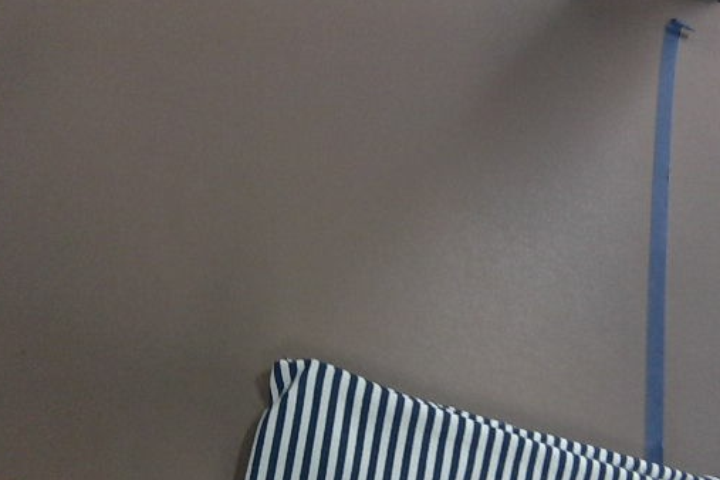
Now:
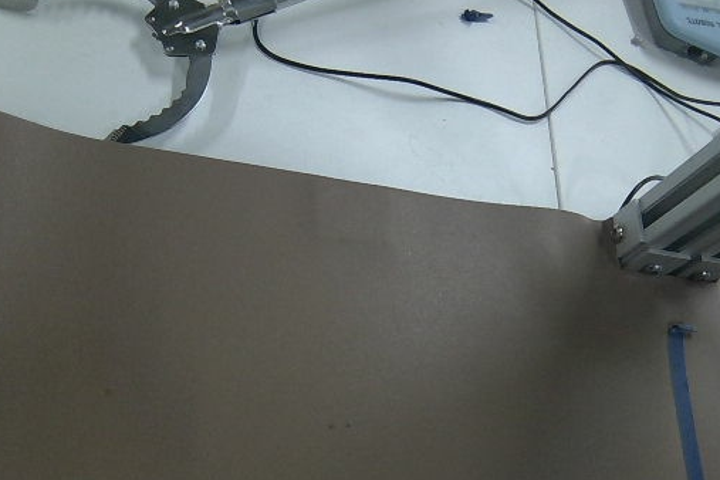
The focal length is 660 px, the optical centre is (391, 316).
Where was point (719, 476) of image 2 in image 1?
[687, 144]
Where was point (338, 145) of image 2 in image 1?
out of view
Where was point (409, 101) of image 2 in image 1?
out of view
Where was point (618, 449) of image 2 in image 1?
[594, 93]
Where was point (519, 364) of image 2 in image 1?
[517, 5]
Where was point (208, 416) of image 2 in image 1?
out of view
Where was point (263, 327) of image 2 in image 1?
out of view
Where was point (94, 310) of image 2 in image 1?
out of view
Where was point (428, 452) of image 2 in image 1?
[419, 39]
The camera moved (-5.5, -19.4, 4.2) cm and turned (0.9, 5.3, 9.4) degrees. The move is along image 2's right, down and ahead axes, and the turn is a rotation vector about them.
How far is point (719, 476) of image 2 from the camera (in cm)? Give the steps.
In image 1: (687, 144)
Lens distortion: small
Without the rotation = (687, 144) rotated by (-0.9, -5.3, -9.4) degrees = (586, 121)
Parallax in y = 121 − 476 = -355 px
Pixels from centre = 121 − 316 = -195 px
Depth = (focal length × move down − pixels from centre × move ahead) / parallax = (660 × (-19.4) − (-195) × 4.2) / (-355) = (-12804 − (-819)) / (-355) = -11985 / (-355) = 33.8 cm
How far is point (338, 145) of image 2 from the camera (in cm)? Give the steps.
In image 1: out of view, so can't triangulate
Estimated depth ≈ 46.7 cm
